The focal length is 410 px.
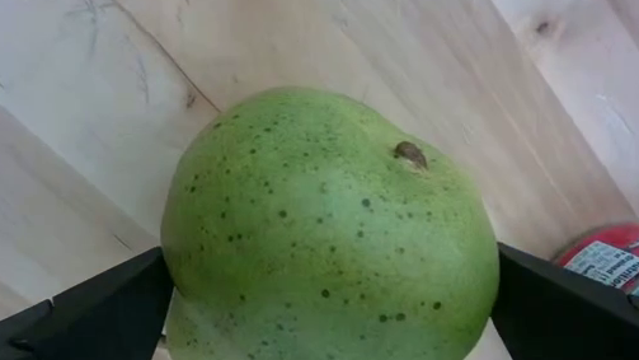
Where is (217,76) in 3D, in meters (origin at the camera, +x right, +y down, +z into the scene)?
(-0.031, -0.031, 0.126)

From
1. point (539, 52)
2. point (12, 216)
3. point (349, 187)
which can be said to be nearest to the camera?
point (349, 187)

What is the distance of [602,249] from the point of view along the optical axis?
0.502 ft

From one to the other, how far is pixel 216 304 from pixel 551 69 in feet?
0.444

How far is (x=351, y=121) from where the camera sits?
0.092m

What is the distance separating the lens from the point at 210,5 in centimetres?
12.1

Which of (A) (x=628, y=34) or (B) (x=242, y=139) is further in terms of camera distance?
(A) (x=628, y=34)

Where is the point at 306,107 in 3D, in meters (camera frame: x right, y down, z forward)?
(-0.003, -0.016, 0.092)

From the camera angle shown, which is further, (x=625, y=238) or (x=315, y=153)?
(x=625, y=238)

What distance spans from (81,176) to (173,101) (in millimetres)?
37

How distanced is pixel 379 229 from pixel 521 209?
101 millimetres

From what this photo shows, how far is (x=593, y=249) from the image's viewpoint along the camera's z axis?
0.508 ft

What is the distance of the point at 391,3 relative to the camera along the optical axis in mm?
132

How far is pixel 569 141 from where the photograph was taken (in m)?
0.155

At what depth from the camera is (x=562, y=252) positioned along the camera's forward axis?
16.4 centimetres

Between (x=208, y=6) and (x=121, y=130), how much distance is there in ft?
0.149

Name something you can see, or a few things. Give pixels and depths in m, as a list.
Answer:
- red-labelled can (635, 276): 0.139 m
- green pear (330, 243): 0.077 m

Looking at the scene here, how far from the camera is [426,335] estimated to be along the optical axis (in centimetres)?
8.0
